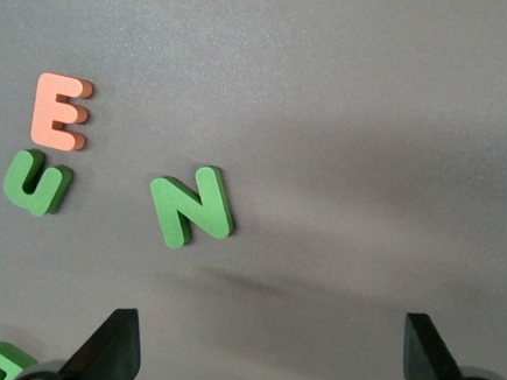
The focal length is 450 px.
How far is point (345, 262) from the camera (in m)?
0.198
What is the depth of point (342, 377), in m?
0.205
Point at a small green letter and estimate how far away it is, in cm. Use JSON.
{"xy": [39, 196], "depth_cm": 19.5}
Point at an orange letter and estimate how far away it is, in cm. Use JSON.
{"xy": [53, 112], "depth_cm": 19.1}
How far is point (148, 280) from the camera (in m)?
0.205
